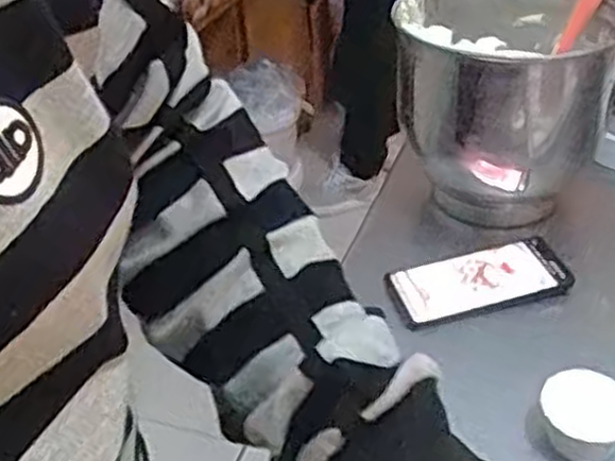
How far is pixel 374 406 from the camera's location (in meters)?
0.329

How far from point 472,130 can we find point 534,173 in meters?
0.114

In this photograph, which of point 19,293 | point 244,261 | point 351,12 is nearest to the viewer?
point 19,293

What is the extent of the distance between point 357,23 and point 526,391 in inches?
52.72

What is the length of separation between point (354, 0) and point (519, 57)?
1.148 meters

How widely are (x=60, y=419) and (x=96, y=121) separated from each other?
0.326 feet

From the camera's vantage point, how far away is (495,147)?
0.739 meters

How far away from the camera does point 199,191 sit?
37.2 centimetres

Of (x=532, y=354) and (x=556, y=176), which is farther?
(x=556, y=176)

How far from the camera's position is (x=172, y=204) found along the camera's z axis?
37.2 cm

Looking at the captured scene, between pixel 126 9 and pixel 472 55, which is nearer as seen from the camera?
pixel 126 9

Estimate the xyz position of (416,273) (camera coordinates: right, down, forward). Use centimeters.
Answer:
(10.4, 4.1, 76.9)

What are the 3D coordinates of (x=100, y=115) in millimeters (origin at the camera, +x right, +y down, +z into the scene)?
(-66, -37, 264)

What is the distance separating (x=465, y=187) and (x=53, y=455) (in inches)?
23.70

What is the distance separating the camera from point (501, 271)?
75.5 centimetres

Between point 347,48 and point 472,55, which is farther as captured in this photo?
point 347,48

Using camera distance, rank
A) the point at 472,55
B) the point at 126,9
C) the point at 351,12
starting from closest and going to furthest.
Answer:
the point at 126,9
the point at 472,55
the point at 351,12

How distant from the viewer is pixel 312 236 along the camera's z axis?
0.390 metres

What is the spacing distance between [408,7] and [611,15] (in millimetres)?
207

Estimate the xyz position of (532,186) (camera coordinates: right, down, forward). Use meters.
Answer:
(0.230, -0.045, 0.810)

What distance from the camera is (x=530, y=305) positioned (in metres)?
0.737

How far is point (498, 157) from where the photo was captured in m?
0.747

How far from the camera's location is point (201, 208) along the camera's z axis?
370 millimetres
